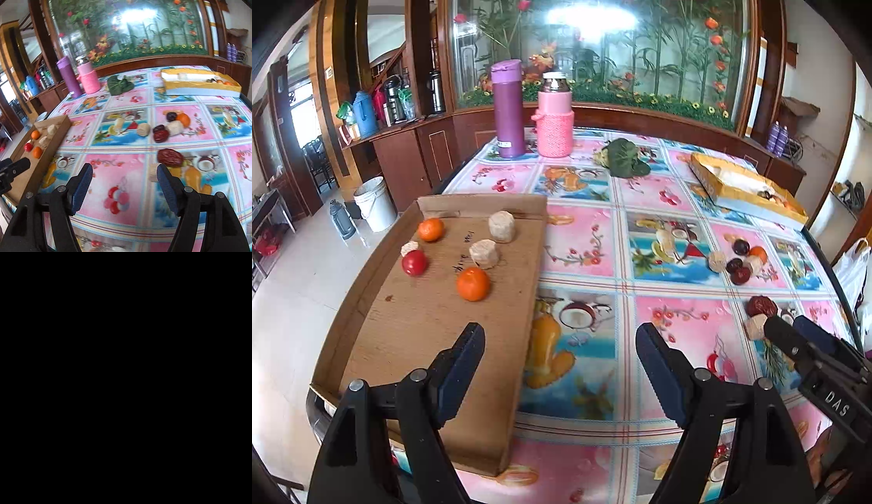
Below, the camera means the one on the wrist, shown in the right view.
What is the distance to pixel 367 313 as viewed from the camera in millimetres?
207

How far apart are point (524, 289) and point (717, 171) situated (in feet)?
1.75

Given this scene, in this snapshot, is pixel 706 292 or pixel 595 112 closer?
pixel 706 292

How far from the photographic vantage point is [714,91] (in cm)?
94.4

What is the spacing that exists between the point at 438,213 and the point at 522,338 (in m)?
0.24

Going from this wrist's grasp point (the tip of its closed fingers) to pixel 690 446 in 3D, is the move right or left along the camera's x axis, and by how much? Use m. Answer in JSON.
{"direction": "right", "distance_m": 0.034}

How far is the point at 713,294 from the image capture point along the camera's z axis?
0.785 ft

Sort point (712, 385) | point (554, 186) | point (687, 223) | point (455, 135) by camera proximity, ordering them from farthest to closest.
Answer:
point (455, 135) → point (554, 186) → point (687, 223) → point (712, 385)

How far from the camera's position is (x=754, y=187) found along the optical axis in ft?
1.47

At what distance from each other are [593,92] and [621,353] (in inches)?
54.38

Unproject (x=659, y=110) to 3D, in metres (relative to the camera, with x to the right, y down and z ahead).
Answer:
(0.570, -0.866, 1.088)

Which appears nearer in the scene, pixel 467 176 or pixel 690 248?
pixel 690 248

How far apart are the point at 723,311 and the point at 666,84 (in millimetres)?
1395

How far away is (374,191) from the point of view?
4.274 feet

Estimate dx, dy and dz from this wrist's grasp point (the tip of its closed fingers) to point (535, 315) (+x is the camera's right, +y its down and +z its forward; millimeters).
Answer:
(-24, 18, 93)

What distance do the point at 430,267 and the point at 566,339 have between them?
180mm

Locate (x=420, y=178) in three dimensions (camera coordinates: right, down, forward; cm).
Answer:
(-92.6, -54.5, 131.0)

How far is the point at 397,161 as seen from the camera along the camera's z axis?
119.8 cm

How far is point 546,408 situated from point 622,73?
1.48 m

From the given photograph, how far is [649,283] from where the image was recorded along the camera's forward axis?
0.25 meters

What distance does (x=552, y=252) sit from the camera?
285 mm

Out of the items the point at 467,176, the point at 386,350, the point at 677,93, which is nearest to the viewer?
the point at 386,350

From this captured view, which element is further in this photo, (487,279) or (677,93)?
(677,93)

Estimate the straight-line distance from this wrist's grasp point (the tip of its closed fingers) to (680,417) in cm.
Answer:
8.3

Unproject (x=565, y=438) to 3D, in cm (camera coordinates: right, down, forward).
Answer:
(0.4, 13.5, 14.5)

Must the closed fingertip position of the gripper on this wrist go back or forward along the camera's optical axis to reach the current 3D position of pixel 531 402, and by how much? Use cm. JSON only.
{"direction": "forward", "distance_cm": 3.5}

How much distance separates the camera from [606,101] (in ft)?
3.63
